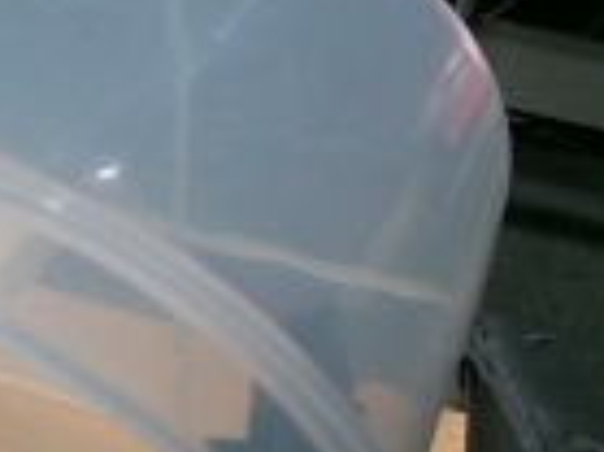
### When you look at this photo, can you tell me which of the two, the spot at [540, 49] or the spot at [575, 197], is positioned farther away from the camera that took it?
The spot at [575, 197].

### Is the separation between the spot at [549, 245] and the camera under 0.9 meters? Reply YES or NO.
NO.

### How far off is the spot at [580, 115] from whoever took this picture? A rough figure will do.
1.6 meters.

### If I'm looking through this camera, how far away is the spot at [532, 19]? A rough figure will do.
1.8 meters.

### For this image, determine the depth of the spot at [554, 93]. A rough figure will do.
1.6 meters.

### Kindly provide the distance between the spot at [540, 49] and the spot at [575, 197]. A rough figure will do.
0.4 meters.

